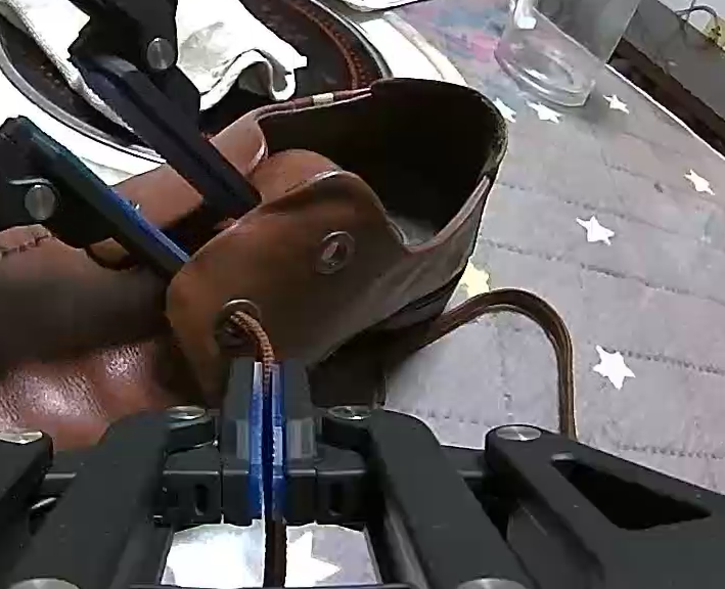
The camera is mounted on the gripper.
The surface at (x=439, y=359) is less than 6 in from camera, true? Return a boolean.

False

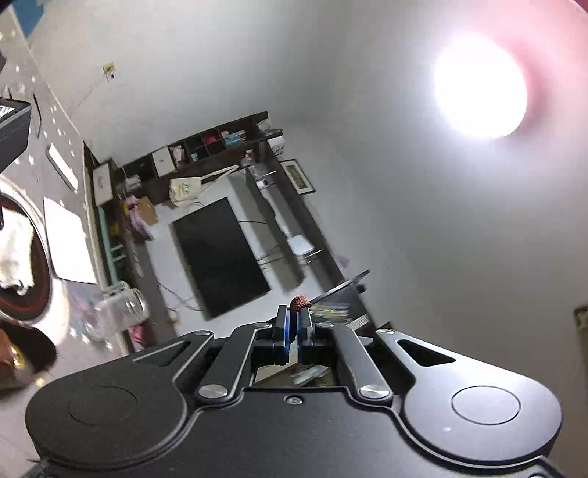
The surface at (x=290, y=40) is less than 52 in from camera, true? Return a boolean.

False

